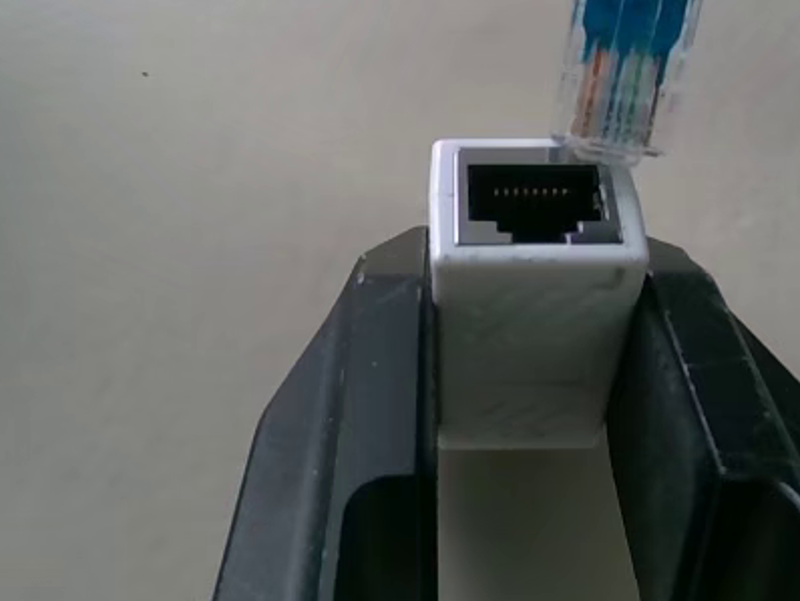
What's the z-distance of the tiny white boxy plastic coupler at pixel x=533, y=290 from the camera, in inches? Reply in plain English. Along the camera's viewing axis, the tiny white boxy plastic coupler at pixel x=533, y=290 is 3 inches out.
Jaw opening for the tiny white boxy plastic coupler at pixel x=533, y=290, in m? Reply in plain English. The estimated width of the tiny white boxy plastic coupler at pixel x=533, y=290 is 0.02 metres.
